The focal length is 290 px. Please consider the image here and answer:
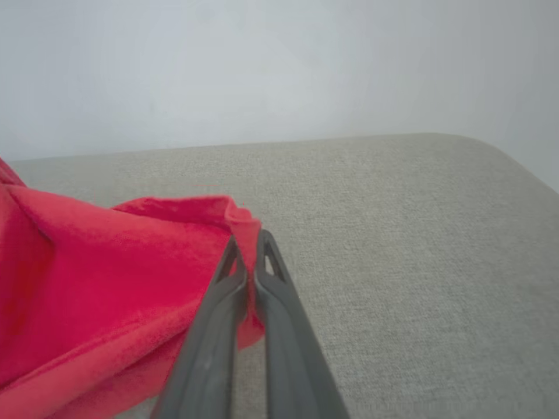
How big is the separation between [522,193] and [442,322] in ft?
0.609

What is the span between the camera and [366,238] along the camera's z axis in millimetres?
211

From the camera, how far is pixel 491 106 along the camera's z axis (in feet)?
1.596

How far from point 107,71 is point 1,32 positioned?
14.6 cm

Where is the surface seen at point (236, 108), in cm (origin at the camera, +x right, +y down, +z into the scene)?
(-6.9, -16.1, 46.0)

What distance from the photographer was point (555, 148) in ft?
1.754

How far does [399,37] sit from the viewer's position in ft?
1.379

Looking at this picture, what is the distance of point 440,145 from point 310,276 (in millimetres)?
256

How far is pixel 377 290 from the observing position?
177 mm

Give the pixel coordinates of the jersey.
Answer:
(92,279)

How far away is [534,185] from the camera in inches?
10.99

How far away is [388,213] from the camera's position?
0.234 metres

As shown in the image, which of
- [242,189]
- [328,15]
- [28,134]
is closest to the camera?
[242,189]

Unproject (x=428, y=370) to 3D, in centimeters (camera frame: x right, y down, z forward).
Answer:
(7.7, 8.3, 14.1)

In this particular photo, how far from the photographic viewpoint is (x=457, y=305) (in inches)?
6.72

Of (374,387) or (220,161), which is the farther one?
(220,161)

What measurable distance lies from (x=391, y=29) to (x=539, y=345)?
41.8 cm

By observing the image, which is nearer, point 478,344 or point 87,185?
point 478,344
